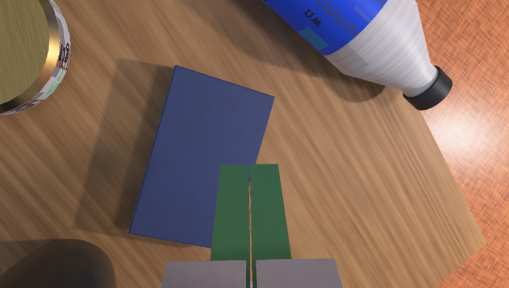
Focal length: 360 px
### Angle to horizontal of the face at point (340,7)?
31 deg

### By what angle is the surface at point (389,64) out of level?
46 deg

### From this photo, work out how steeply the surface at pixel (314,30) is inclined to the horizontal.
71 deg

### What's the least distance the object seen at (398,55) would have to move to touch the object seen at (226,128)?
4.2 centimeters

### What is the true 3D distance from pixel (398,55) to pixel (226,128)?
11.5 centimeters

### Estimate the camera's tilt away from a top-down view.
17 deg

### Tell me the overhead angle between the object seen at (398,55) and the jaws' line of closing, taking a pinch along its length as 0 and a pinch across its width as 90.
39 deg

